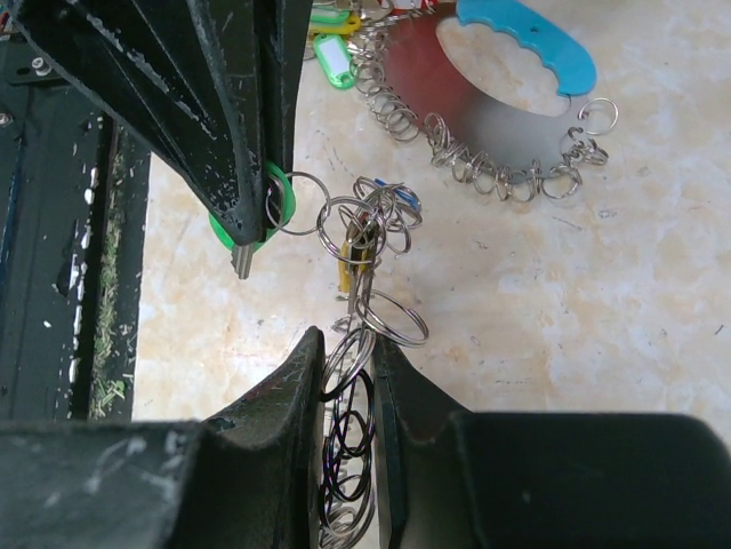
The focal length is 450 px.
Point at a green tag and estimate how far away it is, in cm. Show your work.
Location: (331, 50)
Opposite edges: (323, 67), (348, 54)
Apparent span = √((348 - 323)² + (67 - 54)²) = 28 px
True span ≈ 2.1 cm
Distance from the camera = focal length · true span / apparent span = 450 · 2.1 / 28 = 33.8 cm
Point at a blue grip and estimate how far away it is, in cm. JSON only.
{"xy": [562, 54], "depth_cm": 30.8}
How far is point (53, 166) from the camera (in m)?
0.333
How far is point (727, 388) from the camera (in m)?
0.249
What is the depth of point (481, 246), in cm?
28.5
